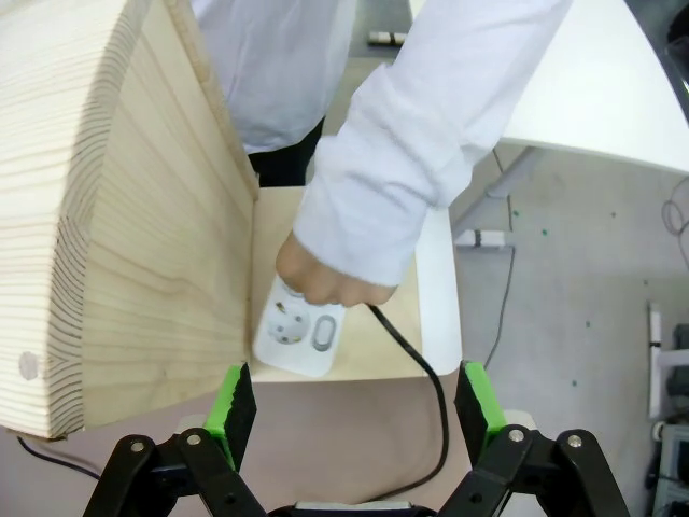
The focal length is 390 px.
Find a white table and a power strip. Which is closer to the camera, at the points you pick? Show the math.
White table: pixel (603, 75), depth ≈ 55.9 cm
Power strip: pixel (299, 339), depth ≈ 33.5 cm
Compare the depths: 33.5 < 55.9
Closer to the camera: power strip
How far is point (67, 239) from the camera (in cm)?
9.3
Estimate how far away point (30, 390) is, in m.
0.078
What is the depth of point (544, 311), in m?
1.359
